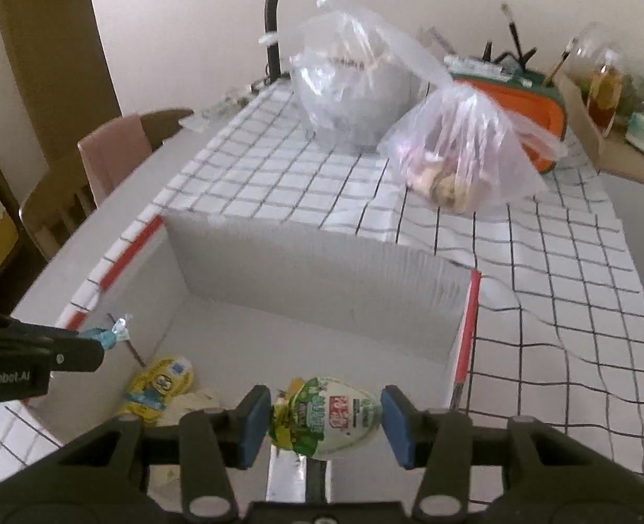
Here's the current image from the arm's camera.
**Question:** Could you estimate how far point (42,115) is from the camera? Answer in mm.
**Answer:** Approximately 1679mm.

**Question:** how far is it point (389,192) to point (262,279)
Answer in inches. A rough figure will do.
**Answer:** My estimate is 9in.

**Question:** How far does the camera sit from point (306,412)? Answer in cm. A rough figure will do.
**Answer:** 13cm.

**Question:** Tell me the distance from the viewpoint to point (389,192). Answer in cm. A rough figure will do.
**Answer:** 51cm, roughly.

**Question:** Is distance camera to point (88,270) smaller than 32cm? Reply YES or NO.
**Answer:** NO

